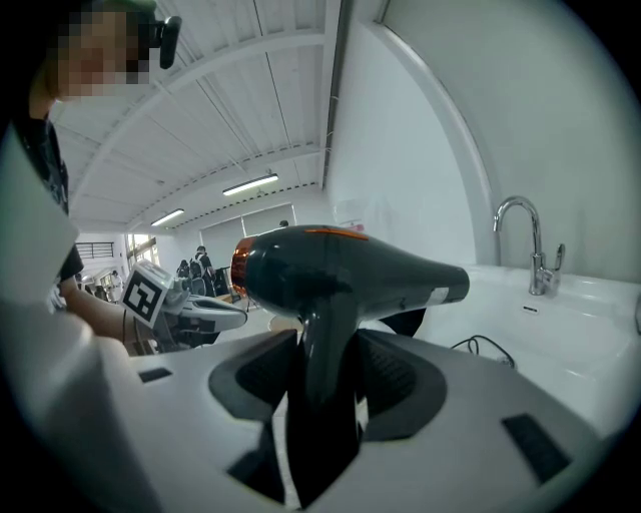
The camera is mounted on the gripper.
Work out how far the spot at (225, 259) is from the camera's viewpoint.
A: 2.57 meters
B: 1.52 meters
C: 4.34 meters
C: 4.34 meters
Work out how far the spot at (392, 224) is from the camera's viewpoint.
A: 1.08 meters
B: 0.60 meters
A: 1.08 meters
Work out how far the spot at (347, 185) is from the camera's viewpoint.
A: 2.09 meters
B: 4.50 meters
A: 2.09 meters
Work out how far the spot at (276, 195) is from the camera's viewpoint.
A: 4.30 meters
B: 35.63 meters
C: 8.71 meters
D: 17.61 meters
A: 4.30 meters
Work out how far the spot at (278, 138) is from the camera's viewpoint.
A: 1.10 meters
B: 2.13 meters
B: 2.13 meters
Work out how far the spot at (210, 166) is from the camera's viewpoint.
A: 3.31 meters
B: 4.94 meters
C: 2.21 meters
C: 2.21 meters
Depth of the spot at (277, 152) from the viewer?
A: 1.26 meters
B: 2.44 meters
B: 2.44 meters
